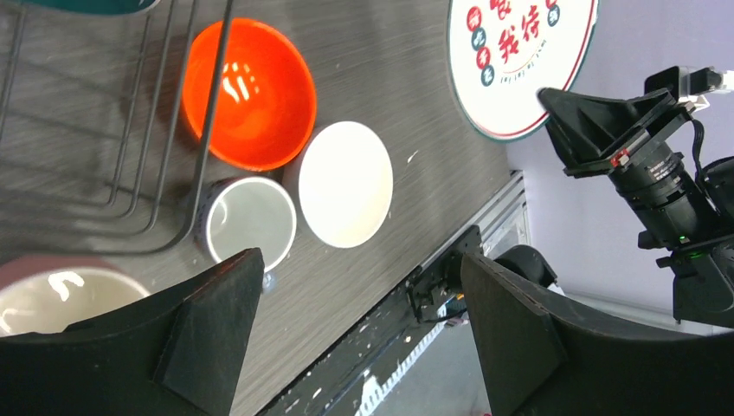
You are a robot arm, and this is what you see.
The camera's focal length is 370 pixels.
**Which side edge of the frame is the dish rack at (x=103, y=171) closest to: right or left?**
left

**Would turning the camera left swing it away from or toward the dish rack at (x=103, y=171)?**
toward

